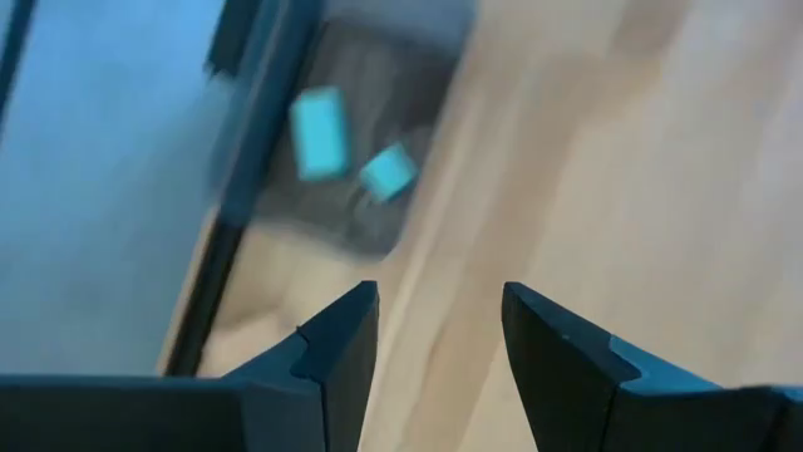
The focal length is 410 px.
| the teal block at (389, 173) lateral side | Left. |
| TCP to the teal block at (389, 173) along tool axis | 22.0 centimeters. |
